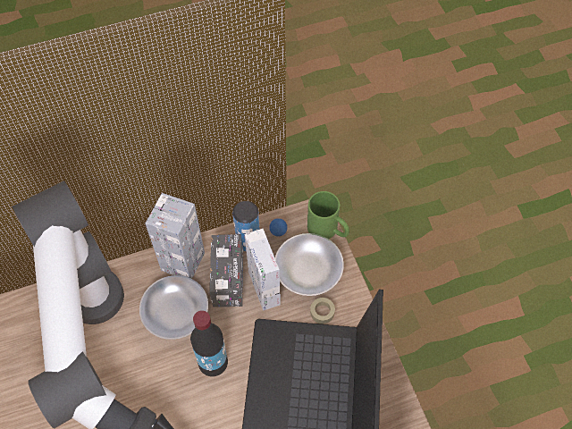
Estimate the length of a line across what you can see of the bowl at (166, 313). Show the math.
Real size ≈ 13.9 cm
Endpoints: (152, 333), (192, 279)
Size in pixels = √((192 − 152)² + (333 − 279)²) = 67 px
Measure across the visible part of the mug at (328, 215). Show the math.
Real size ≈ 10.1 cm
Endpoints: (328, 192), (328, 238)
Size in pixels = 238 − 192 = 46 px
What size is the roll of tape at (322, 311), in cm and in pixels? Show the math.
Real size ≈ 5.3 cm
Endpoints: (322, 298), (322, 323)
Size in pixels = 323 − 298 = 25 px
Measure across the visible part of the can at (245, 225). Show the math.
Real size ≈ 5.0 cm
Endpoints: (234, 227), (258, 224)
Size in pixels = √((258 − 234)² + (227 − 224)²) = 24 px
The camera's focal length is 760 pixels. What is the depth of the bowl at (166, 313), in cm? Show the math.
Distance = focal length × real size ÷ size in pixels = 760 × 13.9 ÷ 67 = 157.7 cm
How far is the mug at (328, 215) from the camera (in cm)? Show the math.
Distance = focal length × real size ÷ size in pixels = 760 × 10.1 ÷ 46 = 166.9 cm
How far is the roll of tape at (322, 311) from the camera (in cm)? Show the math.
Distance = focal length × real size ÷ size in pixels = 760 × 5.3 ÷ 25 = 161.1 cm
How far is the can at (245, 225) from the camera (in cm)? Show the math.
Distance = focal length × real size ÷ size in pixels = 760 × 5.0 ÷ 24 = 158.3 cm
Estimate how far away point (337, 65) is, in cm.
285.5
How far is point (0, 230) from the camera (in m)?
1.93
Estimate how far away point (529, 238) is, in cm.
248.2
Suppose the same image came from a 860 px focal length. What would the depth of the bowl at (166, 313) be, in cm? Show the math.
Distance = focal length × real size ÷ size in pixels = 860 × 13.9 ÷ 67 = 178.4 cm
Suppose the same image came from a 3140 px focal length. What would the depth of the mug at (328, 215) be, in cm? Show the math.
Distance = focal length × real size ÷ size in pixels = 3140 × 10.1 ÷ 46 = 689.4 cm
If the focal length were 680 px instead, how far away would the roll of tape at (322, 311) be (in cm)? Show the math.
Distance = focal length × real size ÷ size in pixels = 680 × 5.3 ÷ 25 = 144.2 cm
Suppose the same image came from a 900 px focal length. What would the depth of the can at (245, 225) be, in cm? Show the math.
Distance = focal length × real size ÷ size in pixels = 900 × 5.0 ÷ 24 = 187.5 cm
